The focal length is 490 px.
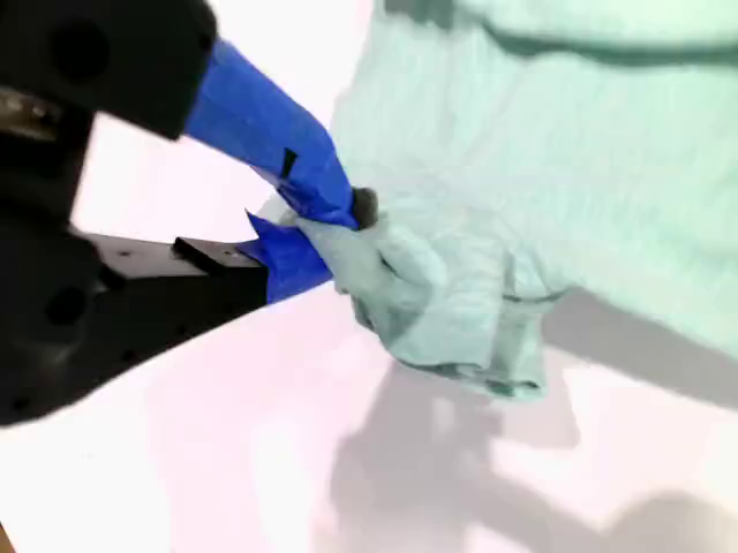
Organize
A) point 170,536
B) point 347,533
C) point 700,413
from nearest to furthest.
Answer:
point 700,413
point 347,533
point 170,536

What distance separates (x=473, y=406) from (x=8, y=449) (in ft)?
1.07

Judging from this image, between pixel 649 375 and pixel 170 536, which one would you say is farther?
pixel 170 536

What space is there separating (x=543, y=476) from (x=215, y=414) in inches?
5.36

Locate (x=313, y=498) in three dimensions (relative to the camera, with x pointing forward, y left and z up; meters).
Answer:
(0.169, 0.027, -0.086)

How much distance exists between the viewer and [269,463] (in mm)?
183

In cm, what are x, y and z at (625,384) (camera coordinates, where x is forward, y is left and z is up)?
(11.4, -5.2, -2.9)

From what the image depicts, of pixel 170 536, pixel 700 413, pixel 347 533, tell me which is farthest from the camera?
pixel 170 536

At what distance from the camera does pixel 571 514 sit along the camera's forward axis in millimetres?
120

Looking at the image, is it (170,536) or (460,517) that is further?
(170,536)

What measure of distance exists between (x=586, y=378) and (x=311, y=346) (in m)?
0.09

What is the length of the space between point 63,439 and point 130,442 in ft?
0.23

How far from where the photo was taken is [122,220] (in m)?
0.27

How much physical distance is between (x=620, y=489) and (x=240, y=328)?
14.3cm

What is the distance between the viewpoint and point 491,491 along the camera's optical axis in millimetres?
132

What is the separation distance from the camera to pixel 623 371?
0.11 m

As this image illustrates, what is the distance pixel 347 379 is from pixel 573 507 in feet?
0.25

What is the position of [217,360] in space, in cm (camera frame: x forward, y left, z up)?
(20.6, 7.3, -4.2)

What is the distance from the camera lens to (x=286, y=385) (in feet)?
0.59

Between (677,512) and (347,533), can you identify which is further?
(347,533)

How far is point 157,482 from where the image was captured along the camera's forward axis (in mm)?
226

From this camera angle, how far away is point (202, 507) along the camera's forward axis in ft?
0.67

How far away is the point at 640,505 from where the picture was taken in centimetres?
11.1
